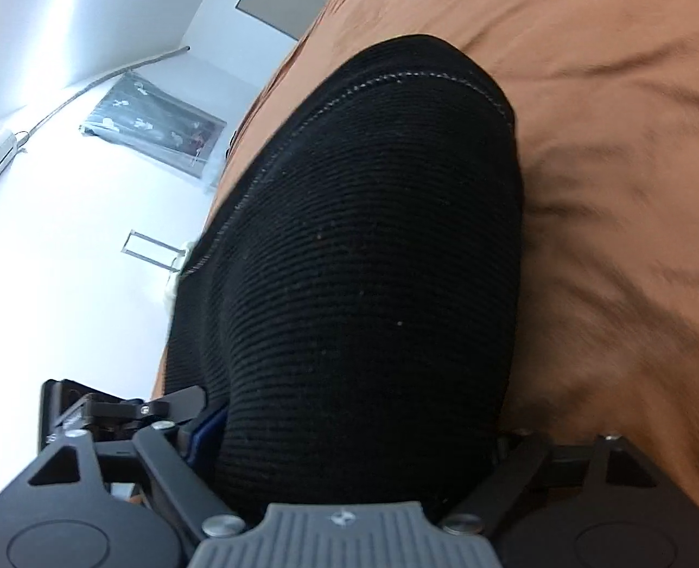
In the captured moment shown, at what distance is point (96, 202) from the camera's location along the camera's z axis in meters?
2.09

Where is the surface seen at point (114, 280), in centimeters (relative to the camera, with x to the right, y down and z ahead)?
(-127.6, -3.4, 195.3)

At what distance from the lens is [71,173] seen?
204.9cm

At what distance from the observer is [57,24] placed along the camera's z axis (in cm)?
162.0

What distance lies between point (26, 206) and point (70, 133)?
68.2 centimetres

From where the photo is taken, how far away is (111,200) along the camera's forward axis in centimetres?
215.0

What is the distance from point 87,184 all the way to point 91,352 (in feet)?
3.59

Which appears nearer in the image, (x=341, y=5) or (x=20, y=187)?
(x=341, y=5)

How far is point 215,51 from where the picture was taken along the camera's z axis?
3.21 meters

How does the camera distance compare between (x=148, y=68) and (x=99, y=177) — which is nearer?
(x=99, y=177)

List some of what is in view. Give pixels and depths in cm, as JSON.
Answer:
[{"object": "dark poster", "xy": [154, 132], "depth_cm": 257.9}]

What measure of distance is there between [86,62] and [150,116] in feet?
2.34

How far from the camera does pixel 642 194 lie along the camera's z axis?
107 millimetres

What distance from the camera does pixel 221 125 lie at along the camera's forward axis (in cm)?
301.6

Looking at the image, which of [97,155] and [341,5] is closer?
[341,5]

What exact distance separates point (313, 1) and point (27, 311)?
3.09 m

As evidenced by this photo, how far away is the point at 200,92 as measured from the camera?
3.06 meters

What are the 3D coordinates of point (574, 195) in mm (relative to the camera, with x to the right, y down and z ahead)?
(84, -34, 133)
